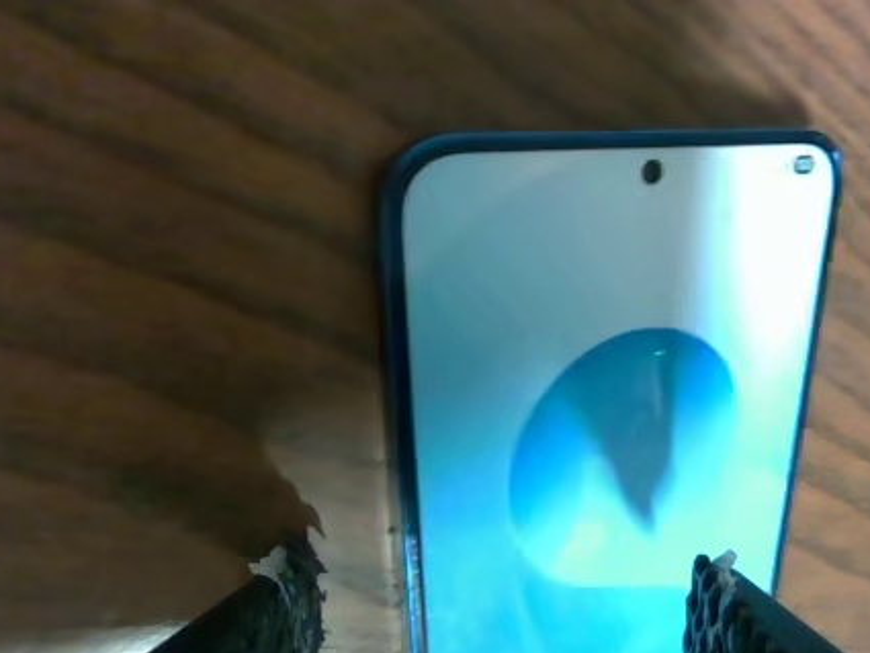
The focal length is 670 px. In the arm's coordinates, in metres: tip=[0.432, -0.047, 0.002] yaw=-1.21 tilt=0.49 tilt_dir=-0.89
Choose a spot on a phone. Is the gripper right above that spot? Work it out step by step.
Phone: at (606, 256)
Where the gripper would land: (475, 575)
Error right in the image ~ 0.019 m
Error up in the image ~ 0.047 m
Image right, in the arm's axes = (cos(yaw), sin(yaw)) = (cos(-1.21), sin(-1.21)) = (0.353, -0.936)
Image up, in the arm's axes = (-sin(yaw), cos(yaw)) = (0.936, 0.353)
Move = error right * image right + error up * image up = 0.019 * (0.353, -0.936) + 0.047 * (0.936, 0.353) = (0.051, -0.001) m
Target = tip + move = (0.432, -0.047) + (0.051, -0.001) = (0.483, -0.048) m
Length of the move = sqrt(0.051**2 + (-0.001)**2) = 0.051 m
Lined up (within 0.02 m)? 0.051 >= 0.02, so no
